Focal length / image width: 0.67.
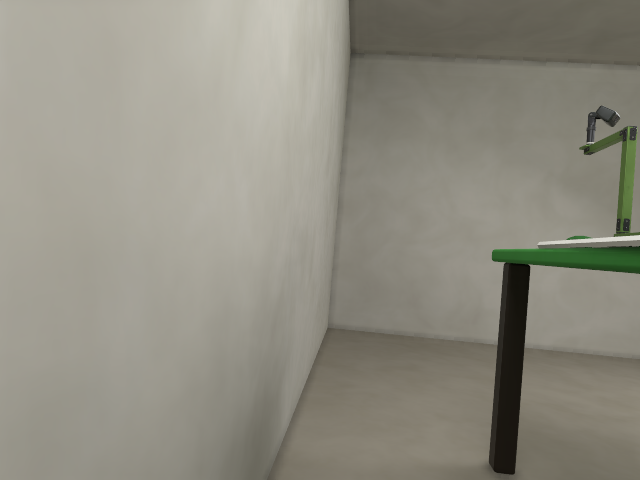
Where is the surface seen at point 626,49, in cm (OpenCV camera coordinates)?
(240.7, -149.6, 340.2)

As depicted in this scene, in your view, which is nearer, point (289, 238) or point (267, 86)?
point (267, 86)

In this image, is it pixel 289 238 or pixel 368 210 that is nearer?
pixel 289 238

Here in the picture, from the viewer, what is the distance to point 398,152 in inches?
149.67

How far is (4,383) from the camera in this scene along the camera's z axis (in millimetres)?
268

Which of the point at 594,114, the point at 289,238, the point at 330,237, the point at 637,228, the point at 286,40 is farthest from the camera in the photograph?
the point at 637,228

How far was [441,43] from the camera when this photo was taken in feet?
11.663

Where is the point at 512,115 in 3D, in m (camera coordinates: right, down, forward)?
(1.656, -1.071, 3.726)

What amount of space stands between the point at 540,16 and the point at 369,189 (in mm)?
1763

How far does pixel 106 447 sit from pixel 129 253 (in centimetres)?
17.5

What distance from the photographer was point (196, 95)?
0.526 meters

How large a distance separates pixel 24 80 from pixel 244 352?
0.691 metres

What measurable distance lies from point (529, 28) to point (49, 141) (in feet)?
12.221

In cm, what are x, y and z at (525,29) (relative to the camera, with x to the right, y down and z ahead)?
(153.6, -157.3, 323.7)

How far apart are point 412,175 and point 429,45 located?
107.5 cm

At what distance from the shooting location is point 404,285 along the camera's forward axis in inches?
148.29

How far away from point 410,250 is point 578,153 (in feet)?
5.347

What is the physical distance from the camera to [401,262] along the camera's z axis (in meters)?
3.774

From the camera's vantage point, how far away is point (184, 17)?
1.560ft

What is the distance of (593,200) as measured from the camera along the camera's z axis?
11.973 ft

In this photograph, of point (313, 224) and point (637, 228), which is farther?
point (637, 228)

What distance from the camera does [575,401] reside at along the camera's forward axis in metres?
2.284

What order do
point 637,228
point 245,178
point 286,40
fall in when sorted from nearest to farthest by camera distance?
point 245,178 → point 286,40 → point 637,228
